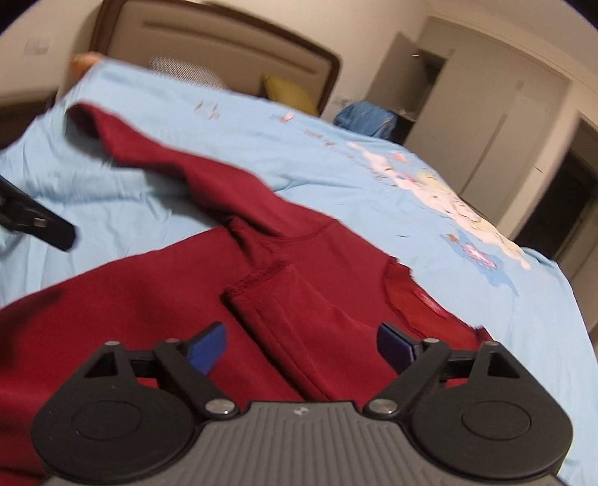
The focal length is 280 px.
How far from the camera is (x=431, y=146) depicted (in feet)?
8.219

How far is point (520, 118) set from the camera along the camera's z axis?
179.4 cm

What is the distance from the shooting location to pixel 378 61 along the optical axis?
2310mm

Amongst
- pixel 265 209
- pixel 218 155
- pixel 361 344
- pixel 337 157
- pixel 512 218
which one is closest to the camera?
pixel 361 344

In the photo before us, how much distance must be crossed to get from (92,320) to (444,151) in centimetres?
298.5

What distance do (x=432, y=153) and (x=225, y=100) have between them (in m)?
2.451

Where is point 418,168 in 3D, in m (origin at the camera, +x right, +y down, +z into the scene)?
(0.613, -0.456, 1.328)

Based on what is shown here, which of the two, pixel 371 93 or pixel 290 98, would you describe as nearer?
pixel 290 98

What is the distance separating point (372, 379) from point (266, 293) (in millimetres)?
104

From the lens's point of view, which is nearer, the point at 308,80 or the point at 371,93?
the point at 308,80

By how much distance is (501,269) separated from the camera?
0.610 m

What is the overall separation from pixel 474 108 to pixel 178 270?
301.7cm

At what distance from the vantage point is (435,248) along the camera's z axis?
0.495 m

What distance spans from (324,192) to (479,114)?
2683mm

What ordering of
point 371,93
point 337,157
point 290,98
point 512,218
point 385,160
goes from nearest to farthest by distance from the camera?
point 337,157, point 385,160, point 290,98, point 512,218, point 371,93

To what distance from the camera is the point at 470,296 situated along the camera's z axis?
1.291ft

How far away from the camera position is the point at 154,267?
18.7 centimetres

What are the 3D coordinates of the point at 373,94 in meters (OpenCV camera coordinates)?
(0.782, -1.755, 2.602)

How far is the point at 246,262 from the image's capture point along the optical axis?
0.779ft

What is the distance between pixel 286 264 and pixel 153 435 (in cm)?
20.9

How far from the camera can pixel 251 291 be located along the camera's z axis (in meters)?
0.208

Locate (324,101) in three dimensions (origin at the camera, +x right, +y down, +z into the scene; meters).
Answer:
(0.181, -1.262, 2.034)

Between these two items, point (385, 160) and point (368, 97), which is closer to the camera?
point (385, 160)
